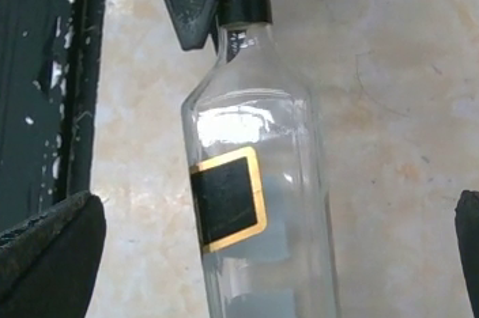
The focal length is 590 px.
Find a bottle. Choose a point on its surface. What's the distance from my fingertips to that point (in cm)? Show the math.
Where the fingertips would meet: pixel (279, 207), depth ≈ 14.9 cm
Bottle: pixel (249, 108), depth ≈ 28.4 cm
Forward = object depth - fingertip depth = 28.4 - 14.9 = 13.5 cm
Right of the fingertips ≈ -1.8 cm
Down from the fingertips ≈ -2.9 cm
Distance = sqrt(forward^2 + right^2 + down^2) = sqrt(13.5^2 + (-1.8)^2 + (-2.9)^2) = 13.9 cm
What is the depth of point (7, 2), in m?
0.420
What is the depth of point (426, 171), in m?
0.376
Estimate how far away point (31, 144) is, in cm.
39.7
